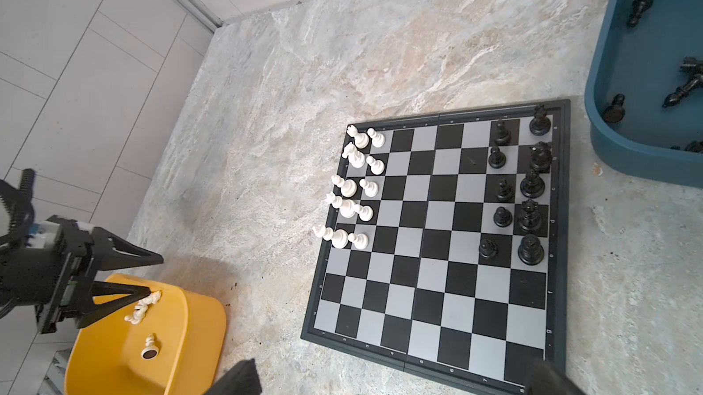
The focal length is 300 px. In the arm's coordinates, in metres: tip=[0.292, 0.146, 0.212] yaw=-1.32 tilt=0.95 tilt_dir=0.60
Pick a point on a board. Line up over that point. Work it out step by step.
Board: pixel (432, 290)
Where the gripper would land: (484, 357)
Offset right in the picture ≈ -0.041 m
Offset up in the picture ≈ 0.054 m
Picture right, in the arm's axes = (cos(yaw), sin(yaw)) = (cos(-1.32), sin(-1.32)) = (0.248, -0.969)
Picture up, in the arm's axes = (-sin(yaw), cos(yaw)) = (0.969, 0.248)
Move = offset right · picture right + offset up · picture up = -0.041 · (0.248, -0.969) + 0.054 · (0.969, 0.248) = (0.042, 0.053) m
Target = tip + move = (0.292, 0.146) + (0.042, 0.053) = (0.334, 0.199) m
Distance to move = √(0.042² + 0.053²) = 0.068 m
Lined up before the move (within 0.02 m)? 0.068 ≥ 0.02, so no
